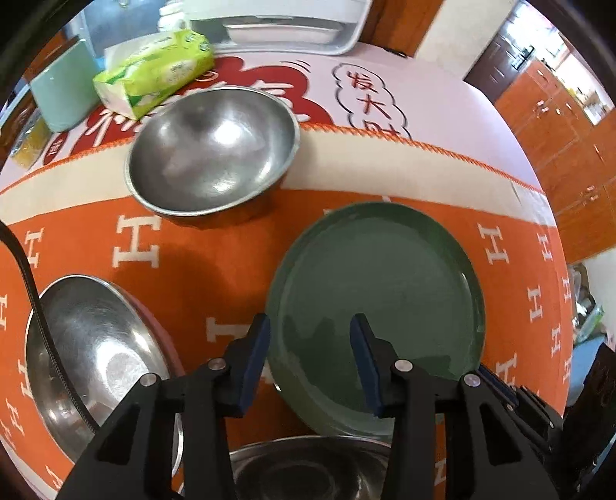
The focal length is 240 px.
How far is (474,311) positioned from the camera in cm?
15.9

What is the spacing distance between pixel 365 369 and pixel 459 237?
0.582 ft

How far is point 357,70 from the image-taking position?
0.838ft

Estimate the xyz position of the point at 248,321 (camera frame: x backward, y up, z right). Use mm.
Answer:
(-147, -39, -37)

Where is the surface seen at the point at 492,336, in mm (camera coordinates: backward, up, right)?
(-172, -75, 185)

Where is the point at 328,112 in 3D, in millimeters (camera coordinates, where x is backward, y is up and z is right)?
(-214, 157, 24)

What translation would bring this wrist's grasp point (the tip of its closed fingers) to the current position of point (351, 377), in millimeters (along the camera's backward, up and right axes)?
(-11, -42, 30)

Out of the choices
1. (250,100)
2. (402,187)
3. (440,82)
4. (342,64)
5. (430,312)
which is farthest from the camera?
(440,82)

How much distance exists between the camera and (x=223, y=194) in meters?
0.142

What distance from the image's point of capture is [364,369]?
86 millimetres

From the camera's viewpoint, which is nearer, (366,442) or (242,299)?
(366,442)

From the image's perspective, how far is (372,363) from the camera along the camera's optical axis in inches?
3.16

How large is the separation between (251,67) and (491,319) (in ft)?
1.321

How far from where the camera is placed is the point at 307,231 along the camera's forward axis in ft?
0.493

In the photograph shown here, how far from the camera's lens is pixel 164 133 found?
0.123 metres

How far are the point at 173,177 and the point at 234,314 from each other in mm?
101

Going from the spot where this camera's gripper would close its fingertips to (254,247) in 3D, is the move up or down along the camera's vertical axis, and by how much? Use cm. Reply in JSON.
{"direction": "up", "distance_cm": 4.4}

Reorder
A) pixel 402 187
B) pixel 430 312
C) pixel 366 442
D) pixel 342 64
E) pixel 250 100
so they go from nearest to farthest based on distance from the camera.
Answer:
1. pixel 366 442
2. pixel 250 100
3. pixel 430 312
4. pixel 402 187
5. pixel 342 64

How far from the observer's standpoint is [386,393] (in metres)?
0.066

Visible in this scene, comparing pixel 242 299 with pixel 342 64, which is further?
pixel 342 64

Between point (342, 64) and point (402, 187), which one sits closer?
point (402, 187)

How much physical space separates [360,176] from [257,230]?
10.1 cm

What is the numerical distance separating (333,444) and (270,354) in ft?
0.216

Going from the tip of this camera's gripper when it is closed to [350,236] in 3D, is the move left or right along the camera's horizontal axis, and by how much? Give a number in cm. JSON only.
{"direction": "right", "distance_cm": 3.1}

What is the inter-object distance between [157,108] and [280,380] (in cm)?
29.6

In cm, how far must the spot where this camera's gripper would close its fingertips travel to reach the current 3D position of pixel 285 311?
2.0

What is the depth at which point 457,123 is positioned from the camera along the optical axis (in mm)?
260
